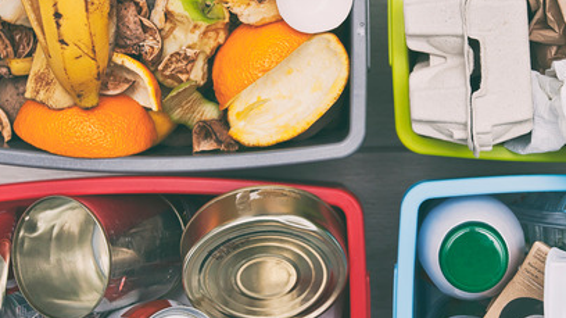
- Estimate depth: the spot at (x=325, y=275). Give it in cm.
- about 51.3 cm
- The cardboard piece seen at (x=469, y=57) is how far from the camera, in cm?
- about 51.6 cm
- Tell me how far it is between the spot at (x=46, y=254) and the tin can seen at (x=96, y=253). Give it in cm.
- about 3.2 cm
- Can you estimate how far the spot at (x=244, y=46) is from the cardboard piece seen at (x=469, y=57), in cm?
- about 15.3 cm
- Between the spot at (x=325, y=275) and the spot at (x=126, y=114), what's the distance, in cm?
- about 17.3 cm
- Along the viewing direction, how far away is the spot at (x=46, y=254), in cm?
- about 50.5 cm
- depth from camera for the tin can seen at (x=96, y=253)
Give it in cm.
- about 50.4 cm
